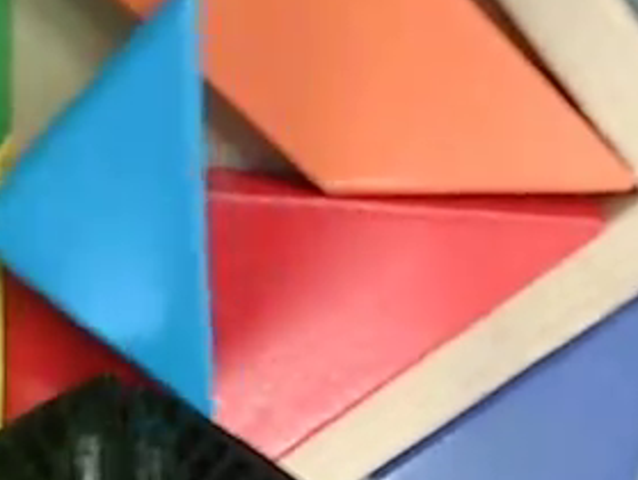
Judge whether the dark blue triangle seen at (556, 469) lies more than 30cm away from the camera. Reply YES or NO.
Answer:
NO
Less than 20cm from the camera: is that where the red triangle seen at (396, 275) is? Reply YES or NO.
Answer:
YES
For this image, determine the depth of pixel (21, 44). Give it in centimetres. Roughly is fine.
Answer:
about 11cm
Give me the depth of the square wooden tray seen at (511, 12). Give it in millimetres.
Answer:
about 112mm
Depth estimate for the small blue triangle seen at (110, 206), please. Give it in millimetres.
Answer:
about 107mm
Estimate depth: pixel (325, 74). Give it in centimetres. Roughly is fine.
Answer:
about 11cm
